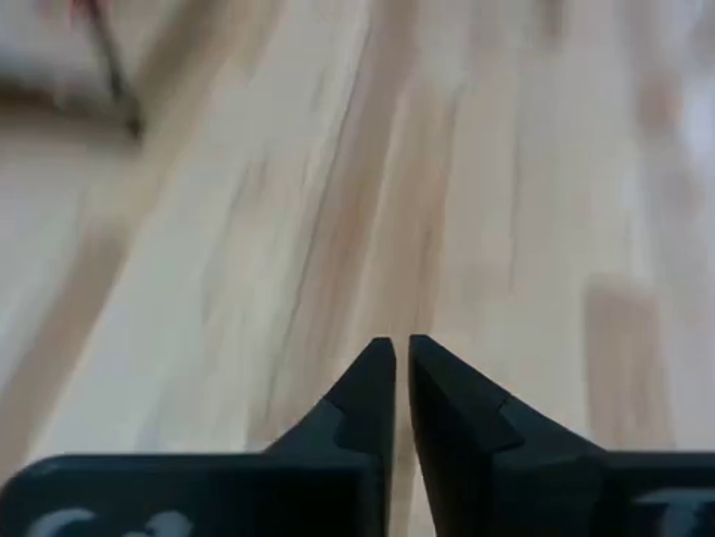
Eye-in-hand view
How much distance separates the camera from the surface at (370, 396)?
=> About 7.5 centimeters
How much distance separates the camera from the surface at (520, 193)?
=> About 35.2 centimeters
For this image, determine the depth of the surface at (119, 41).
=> About 32.5 centimeters
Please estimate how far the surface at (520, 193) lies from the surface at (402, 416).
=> About 19.0 centimeters
